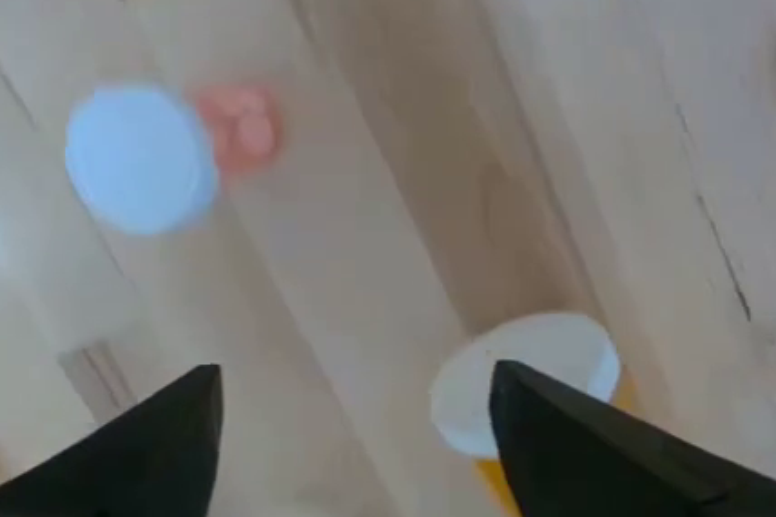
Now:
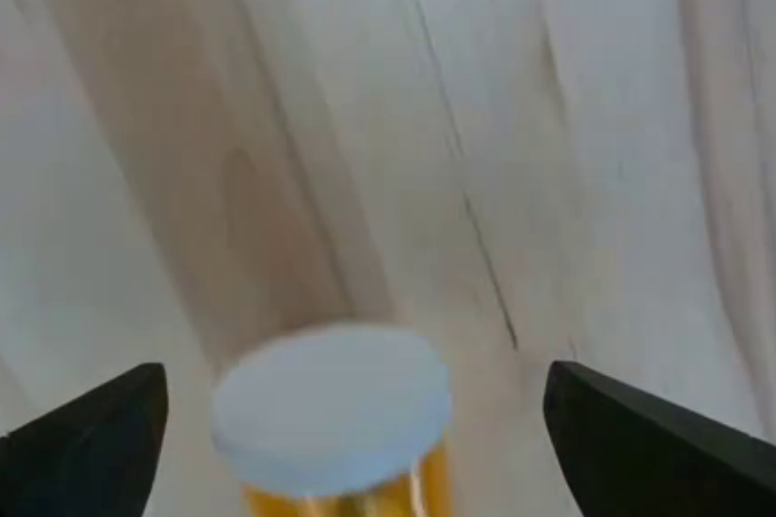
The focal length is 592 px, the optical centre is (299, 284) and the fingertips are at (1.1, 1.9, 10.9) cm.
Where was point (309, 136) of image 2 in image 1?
[551, 146]
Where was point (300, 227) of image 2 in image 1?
[544, 223]
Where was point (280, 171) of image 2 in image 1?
[527, 175]
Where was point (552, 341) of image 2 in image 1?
out of view
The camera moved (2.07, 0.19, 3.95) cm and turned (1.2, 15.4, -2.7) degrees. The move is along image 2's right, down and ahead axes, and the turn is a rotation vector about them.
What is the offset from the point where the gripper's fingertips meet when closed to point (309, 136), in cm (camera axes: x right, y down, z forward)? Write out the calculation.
Match in image 1: (551, 146)
Lens distortion: small
Without the rotation = (551, 146) rotated by (-1.2, -15.4, 2.7) degrees = (383, 176)
Disparity in x = 383 - 309 = 74 px
Pixels from centre = 383 - 299 = 84 px
Depth = (focal length * move right - pixels from centre * move ahead) / disparity = (592 * 2.07 - 84 * 3.95) / 74 = (1225.44 - 331.8) / 74 = 893.64 / 74 = 12.1 cm
Right of the camera = (x - centre x) * depth / focal length = (309 - 299) * 12.1 / 592 = 0.2 cm
Down from the camera = (y - centre y) * depth / focal length = (136 - 284) * 12.1 / 592 = -3.0 cm
From the fingertips = (right, down, depth) - fingertips = (0.2, -3.0, 12.1) - (1.1, 1.9, 10.9) = (-0.9, -4.9, 1.2) cm
Between the fingers? no
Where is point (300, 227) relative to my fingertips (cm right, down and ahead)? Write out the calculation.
Match in image 1: (544, 223)
Lens distortion: small
Without the rotation = (544, 223) rotated by (-1.2, -15.4, 2.7) degrees = (374, 247)
Disparity in x = 374 - 300 = 74 px
Pixels from centre = 374 - 299 = 75 px
Depth = (focal length * move right - pixels from centre * move ahead) / disparity = (592 * 2.07 - 75 * 3.95) / 74 = (1225.44 - 296.25) / 74 = 929.19 / 74 = 12.6 cm
Right of the camera = (x - centre x) * depth / focal length = (300 - 299) * 12.6 / 592 = 0.0 cm
Down from the camera = (y - centre y) * depth / focal length = (227 - 284) * 12.6 / 592 = -1.2 cm
From the fingertips = (right, down, depth) - fingertips = (0.0, -1.2, 12.6) - (1.1, 1.9, 10.9) = (-1.1, -3.1, 1.7) cm
Between the fingers? no
